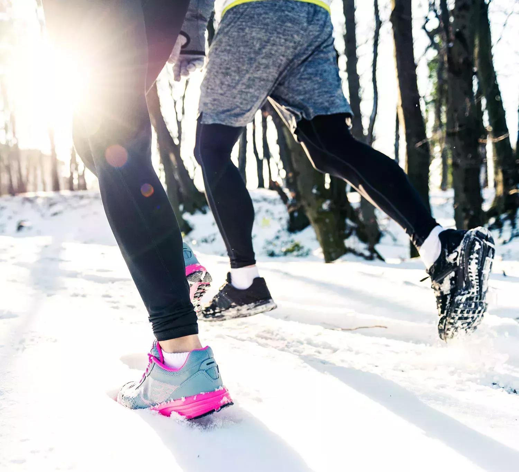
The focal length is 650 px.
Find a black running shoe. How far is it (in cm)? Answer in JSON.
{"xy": [462, 280], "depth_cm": 161.5}
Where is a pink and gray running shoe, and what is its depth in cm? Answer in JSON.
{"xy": [178, 386], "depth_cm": 133.5}
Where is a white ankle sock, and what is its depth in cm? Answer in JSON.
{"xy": [431, 247], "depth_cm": 167.0}
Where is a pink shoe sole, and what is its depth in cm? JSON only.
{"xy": [197, 405], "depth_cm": 131.6}
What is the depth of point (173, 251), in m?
1.379
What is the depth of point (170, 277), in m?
1.362
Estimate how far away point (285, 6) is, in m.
1.811
